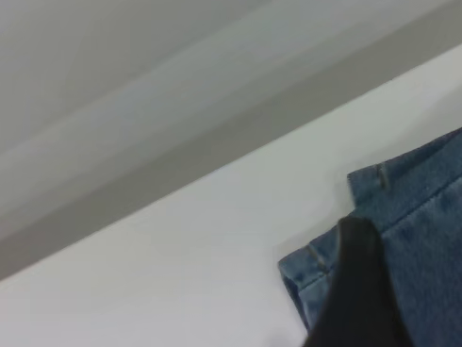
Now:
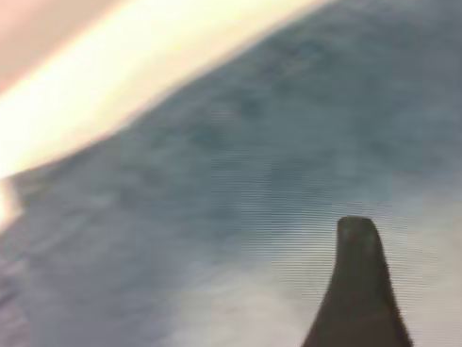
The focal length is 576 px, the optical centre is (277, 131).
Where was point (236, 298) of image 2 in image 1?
out of view
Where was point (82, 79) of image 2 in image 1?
out of view
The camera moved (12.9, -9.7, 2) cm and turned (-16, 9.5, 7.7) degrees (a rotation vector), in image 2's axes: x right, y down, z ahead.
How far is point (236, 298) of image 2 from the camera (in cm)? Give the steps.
Same point in image 1: out of view, so can't triangulate
Estimated depth ~ 25.1 cm
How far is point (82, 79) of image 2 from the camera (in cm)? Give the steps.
Same point in image 1: out of view, so can't triangulate
Estimated depth ~ 26.9 cm
